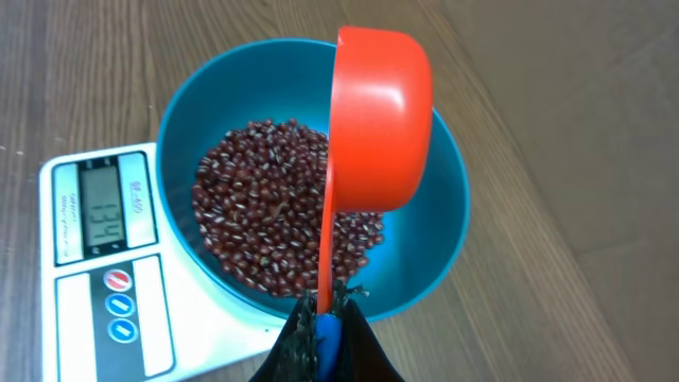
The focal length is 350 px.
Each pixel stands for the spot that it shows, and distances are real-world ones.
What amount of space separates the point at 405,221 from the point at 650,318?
0.829 feet

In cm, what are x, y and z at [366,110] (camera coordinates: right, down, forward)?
(0.8, -2.2, 9.7)

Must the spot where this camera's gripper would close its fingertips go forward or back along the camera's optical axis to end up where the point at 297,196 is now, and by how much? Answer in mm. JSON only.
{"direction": "forward", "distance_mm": 120}

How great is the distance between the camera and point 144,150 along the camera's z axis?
0.774 ft

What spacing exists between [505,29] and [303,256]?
1.200ft

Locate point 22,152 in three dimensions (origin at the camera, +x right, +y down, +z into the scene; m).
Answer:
(-0.211, -0.025, 0.229)

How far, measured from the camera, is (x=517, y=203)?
360 mm

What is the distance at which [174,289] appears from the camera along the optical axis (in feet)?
0.666

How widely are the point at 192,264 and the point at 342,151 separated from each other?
0.153m

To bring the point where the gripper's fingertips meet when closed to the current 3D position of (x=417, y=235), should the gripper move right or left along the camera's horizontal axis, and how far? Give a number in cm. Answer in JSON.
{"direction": "right", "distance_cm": 5.1}

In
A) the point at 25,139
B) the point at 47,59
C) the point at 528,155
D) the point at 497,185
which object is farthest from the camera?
the point at 528,155

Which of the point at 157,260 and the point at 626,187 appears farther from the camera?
the point at 626,187

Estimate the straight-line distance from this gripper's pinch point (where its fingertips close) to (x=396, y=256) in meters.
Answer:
0.130

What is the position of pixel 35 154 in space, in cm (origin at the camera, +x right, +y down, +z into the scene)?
(-20.4, -2.4, 23.1)

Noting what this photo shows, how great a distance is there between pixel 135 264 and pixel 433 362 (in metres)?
0.218

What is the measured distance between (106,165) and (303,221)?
137mm

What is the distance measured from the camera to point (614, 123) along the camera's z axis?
0.306 m

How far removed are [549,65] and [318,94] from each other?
0.877 feet

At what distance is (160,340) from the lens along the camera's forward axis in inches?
7.54

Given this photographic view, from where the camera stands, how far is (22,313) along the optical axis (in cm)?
19.4

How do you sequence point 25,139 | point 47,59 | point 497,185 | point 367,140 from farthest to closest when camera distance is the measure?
point 497,185
point 47,59
point 25,139
point 367,140

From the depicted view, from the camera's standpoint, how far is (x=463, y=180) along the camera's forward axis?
0.201m

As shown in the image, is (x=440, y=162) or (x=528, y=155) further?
(x=528, y=155)

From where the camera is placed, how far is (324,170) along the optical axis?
0.776 feet

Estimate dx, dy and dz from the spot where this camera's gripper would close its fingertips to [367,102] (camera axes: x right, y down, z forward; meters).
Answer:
(0.009, -0.059, 0.002)

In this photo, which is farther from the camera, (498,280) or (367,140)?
(498,280)

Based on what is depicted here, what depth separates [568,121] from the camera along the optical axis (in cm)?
34.3
